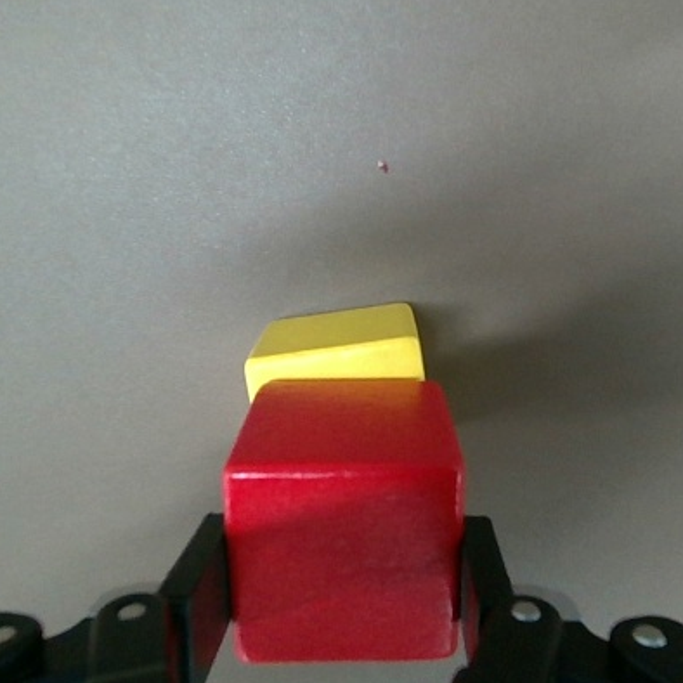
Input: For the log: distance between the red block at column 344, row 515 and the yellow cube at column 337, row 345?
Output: Approximately 6.0cm.
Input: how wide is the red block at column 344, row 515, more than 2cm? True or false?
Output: True
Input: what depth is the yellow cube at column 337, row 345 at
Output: Its depth is about 19.3cm.
